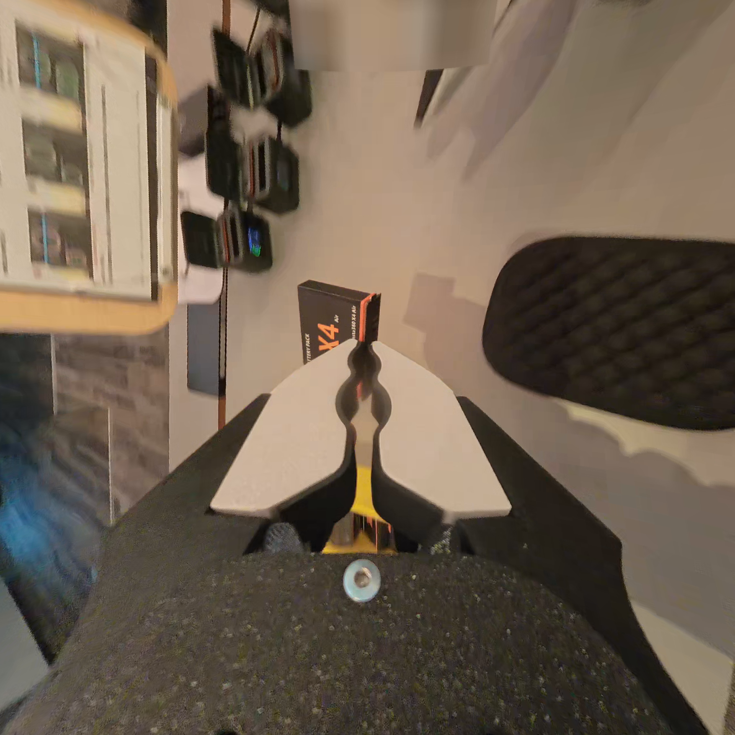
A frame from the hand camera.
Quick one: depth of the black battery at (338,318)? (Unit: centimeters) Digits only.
14.7
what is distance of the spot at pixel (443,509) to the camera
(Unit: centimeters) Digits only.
6.4
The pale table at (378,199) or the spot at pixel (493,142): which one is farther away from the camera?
pale table at (378,199)
